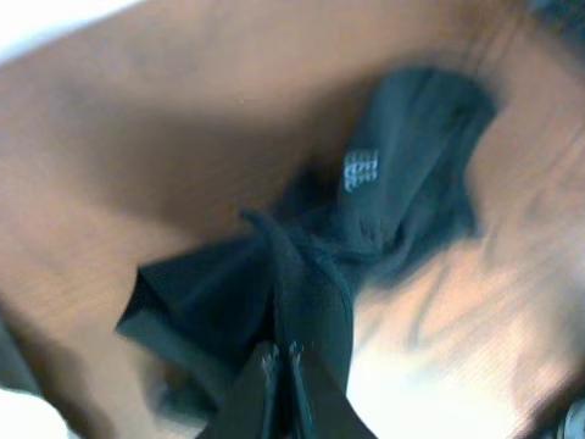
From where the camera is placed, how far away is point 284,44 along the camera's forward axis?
54.8 cm

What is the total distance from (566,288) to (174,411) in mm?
497

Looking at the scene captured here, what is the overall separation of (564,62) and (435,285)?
1.343 ft

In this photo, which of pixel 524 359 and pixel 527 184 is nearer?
pixel 524 359

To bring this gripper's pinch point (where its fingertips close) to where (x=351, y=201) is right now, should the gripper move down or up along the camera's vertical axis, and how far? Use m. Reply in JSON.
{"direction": "up", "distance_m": 0.054}

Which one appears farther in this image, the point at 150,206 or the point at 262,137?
the point at 262,137

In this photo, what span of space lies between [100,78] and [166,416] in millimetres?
417

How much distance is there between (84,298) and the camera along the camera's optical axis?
437mm

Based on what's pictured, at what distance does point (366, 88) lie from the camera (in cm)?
54.6

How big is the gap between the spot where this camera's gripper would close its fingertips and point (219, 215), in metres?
0.394

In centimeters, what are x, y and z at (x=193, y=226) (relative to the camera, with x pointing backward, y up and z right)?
(-47.1, -0.8, -11.9)

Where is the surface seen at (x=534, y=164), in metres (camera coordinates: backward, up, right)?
(-0.547, 0.076, 0.333)

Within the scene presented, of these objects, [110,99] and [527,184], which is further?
[527,184]

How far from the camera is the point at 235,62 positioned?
53.2 centimetres

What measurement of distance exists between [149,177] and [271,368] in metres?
0.445

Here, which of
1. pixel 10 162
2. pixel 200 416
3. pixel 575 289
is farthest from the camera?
pixel 575 289

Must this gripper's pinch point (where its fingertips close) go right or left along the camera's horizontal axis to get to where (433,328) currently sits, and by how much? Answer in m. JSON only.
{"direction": "right", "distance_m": 0.171}

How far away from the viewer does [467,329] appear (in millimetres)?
479

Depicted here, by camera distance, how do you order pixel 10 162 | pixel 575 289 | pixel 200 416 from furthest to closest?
pixel 575 289
pixel 10 162
pixel 200 416

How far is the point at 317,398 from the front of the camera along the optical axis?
6.5cm

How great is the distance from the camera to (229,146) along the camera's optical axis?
1.644 ft

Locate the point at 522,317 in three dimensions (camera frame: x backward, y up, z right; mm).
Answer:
(-490, -121, 284)

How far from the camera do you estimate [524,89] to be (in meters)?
0.577

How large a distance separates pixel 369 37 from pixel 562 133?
307mm

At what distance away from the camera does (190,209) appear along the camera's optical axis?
1.561 feet

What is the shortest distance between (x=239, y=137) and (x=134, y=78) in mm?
158

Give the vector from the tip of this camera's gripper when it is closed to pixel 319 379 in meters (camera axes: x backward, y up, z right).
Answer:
(0.024, 0.005, 0.008)
